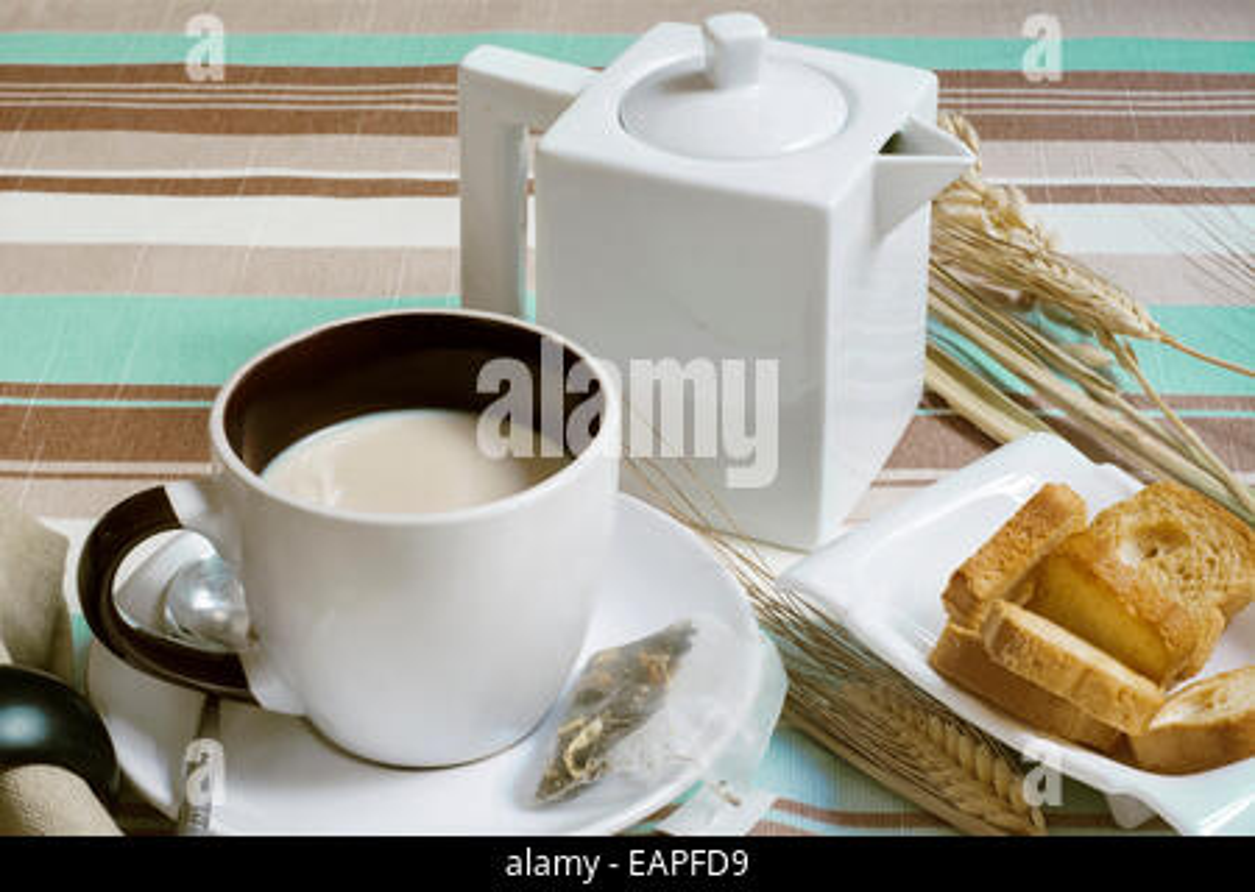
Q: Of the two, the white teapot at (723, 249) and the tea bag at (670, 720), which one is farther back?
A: My answer is the white teapot.
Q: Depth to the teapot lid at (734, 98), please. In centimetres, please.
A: About 68.0cm.
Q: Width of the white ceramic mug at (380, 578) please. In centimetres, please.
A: Something like 9.7cm.
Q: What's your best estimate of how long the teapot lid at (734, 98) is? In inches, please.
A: My estimate is 2.2in.
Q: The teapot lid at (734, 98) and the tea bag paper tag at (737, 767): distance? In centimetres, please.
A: Roughly 18.8cm.
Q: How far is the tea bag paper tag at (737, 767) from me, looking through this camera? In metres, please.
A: Somewhere near 0.581m.
